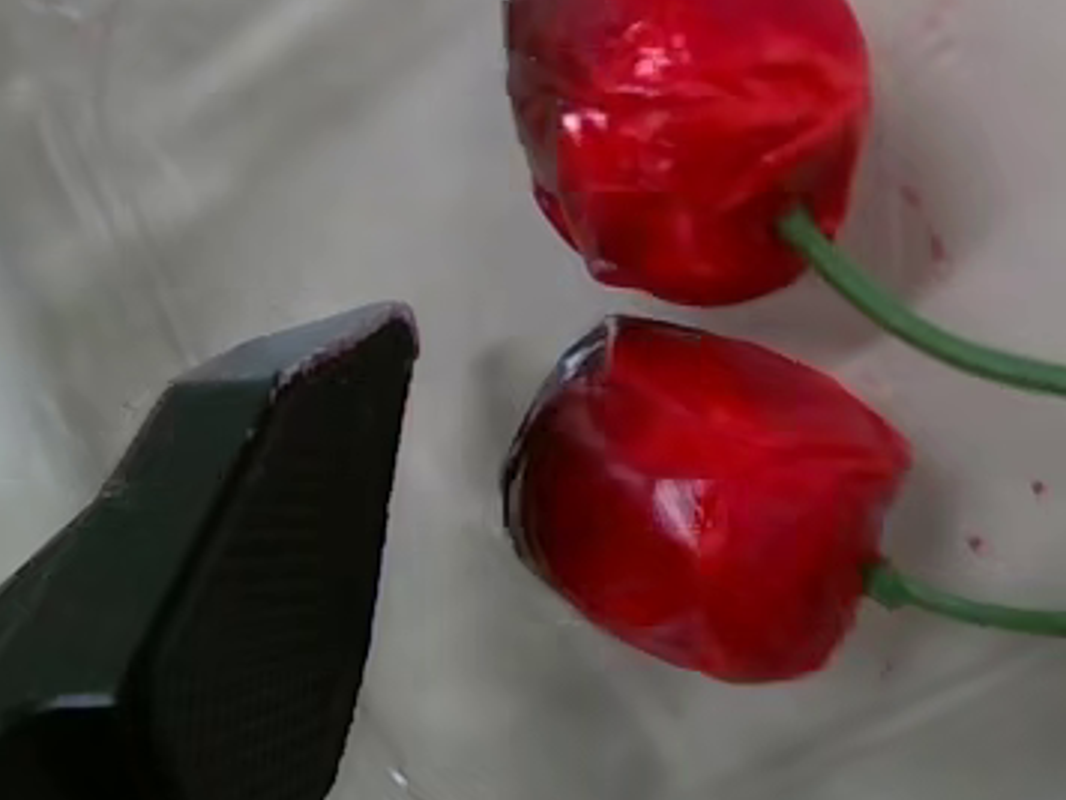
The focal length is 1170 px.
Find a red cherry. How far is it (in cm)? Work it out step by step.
Position in the image: (696, 486)
Endpoints: (521, 427), (866, 565)
Span in pixels = √((866 - 521)² + (565 - 427)²) = 372 px
Actual span ≈ 3.0 cm
Depth = focal length × actual span / span in pixels = 1170 × 3.0 / 372 = 9.4 cm
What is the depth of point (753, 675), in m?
0.093
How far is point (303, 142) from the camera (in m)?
0.118
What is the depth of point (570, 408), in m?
0.094
